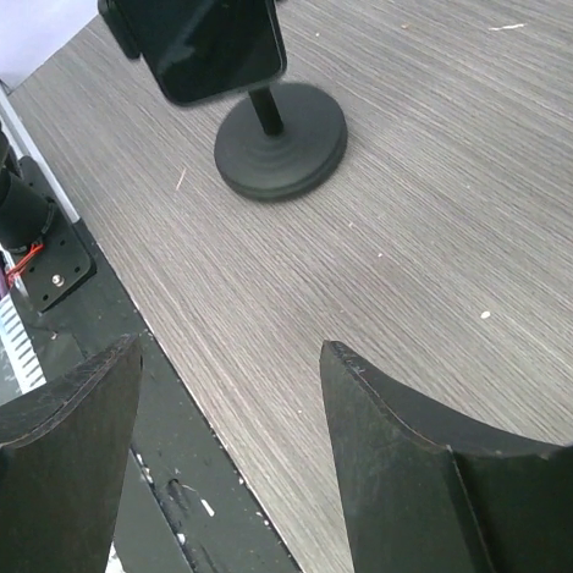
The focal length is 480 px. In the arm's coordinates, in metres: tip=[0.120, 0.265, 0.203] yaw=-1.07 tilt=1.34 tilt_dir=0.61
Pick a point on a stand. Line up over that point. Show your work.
Stand: pixel (281, 144)
Where the gripper would land: (345, 437)
Offset right in the image ≈ -0.027 m
Offset up in the image ≈ 0.228 m
Image right, in the arm's axes = (cos(yaw), sin(yaw)) = (cos(-1.07), sin(-1.07)) = (0.480, -0.877)
Image up, in the arm's axes = (-sin(yaw), cos(yaw)) = (0.877, 0.480)
Move = offset right × image right + offset up × image up = -0.027 × (0.480, -0.877) + 0.228 × (0.877, 0.480) = (0.187, 0.133) m
New position = tip + move = (0.120, 0.265) + (0.187, 0.133) = (0.307, 0.398) m
Length of the move = √(0.187² + 0.133²) = 0.229 m
Lined up before moving (within 0.02 m)? 0.229 ≥ 0.02, so no
